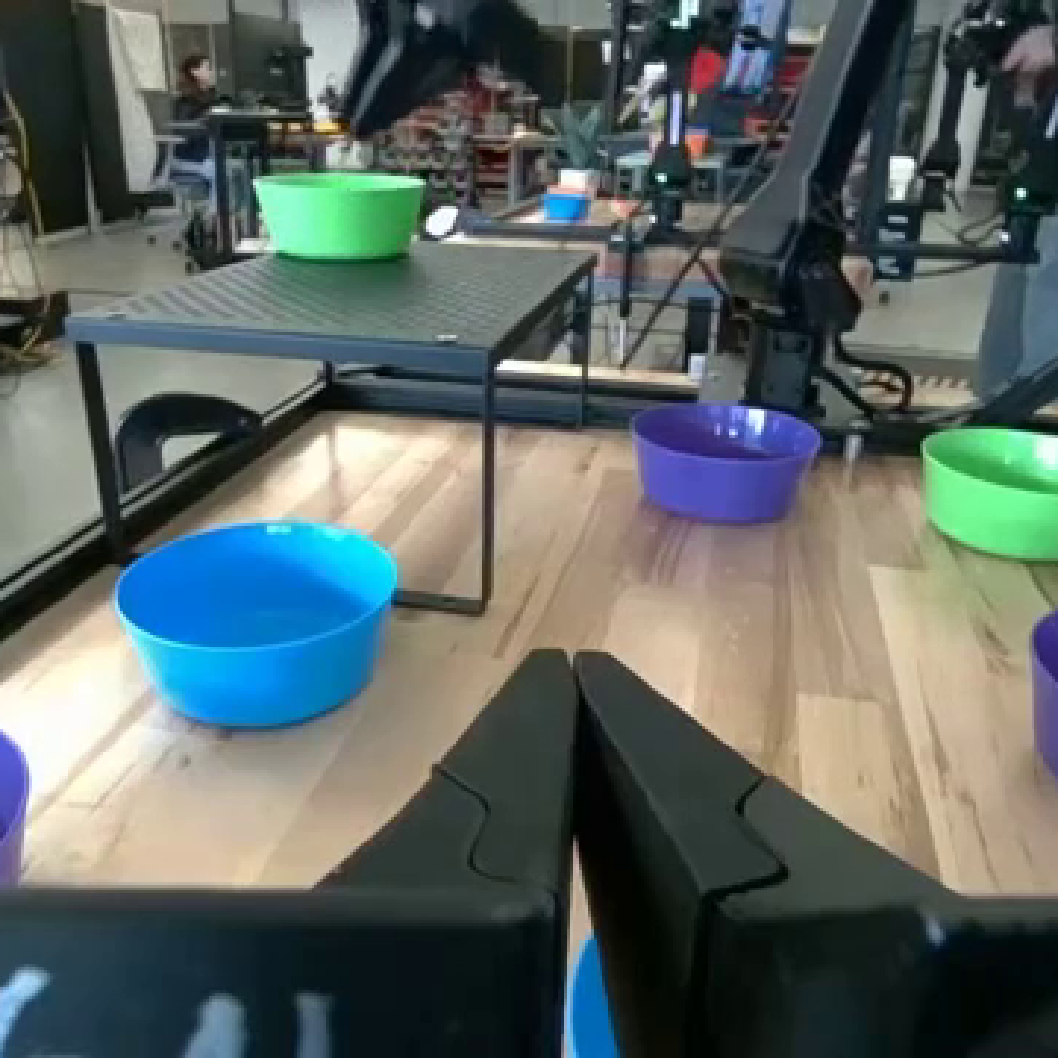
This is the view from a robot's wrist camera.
teleop here, will the blue bowl seen at (251, 601) fit between the pads at 200 millimetres open? True or false?
=> true
Guess how far the blue bowl seen at (251, 601) is from the lens. Answer in a sentence.
=> That's 460 millimetres.
